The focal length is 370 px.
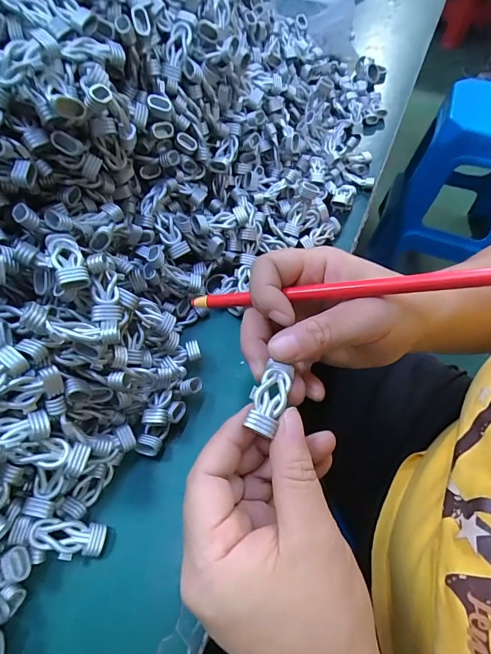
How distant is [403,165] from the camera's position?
1.123m

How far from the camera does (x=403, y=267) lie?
1149 millimetres

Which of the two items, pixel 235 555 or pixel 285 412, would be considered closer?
pixel 235 555

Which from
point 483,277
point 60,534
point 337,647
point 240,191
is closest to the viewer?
point 337,647

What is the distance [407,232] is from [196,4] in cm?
94.1

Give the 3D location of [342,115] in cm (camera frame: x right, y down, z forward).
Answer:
(11.2, -24.4, 42.6)

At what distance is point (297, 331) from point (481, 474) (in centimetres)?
10.9

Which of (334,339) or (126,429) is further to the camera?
(126,429)

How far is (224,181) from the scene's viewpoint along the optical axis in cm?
30.5

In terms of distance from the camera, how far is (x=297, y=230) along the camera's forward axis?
320 mm

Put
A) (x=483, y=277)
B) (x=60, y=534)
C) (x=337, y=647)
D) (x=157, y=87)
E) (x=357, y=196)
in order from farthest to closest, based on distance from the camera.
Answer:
(x=357, y=196), (x=157, y=87), (x=60, y=534), (x=483, y=277), (x=337, y=647)

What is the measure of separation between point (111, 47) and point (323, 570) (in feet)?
0.959

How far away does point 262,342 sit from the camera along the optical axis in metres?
0.205

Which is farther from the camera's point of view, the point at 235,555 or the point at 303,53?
the point at 303,53

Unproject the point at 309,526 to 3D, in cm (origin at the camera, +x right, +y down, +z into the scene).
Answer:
(2.5, 7.9, 14.7)

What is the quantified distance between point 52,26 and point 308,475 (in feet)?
0.902

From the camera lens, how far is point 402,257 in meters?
1.137

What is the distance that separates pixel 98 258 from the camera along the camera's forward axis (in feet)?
0.646

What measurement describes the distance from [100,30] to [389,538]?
0.400 m

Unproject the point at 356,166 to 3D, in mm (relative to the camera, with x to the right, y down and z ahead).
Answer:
(116, -168, 385)

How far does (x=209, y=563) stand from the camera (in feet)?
0.447

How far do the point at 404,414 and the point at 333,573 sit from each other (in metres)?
0.262

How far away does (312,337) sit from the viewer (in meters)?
0.189
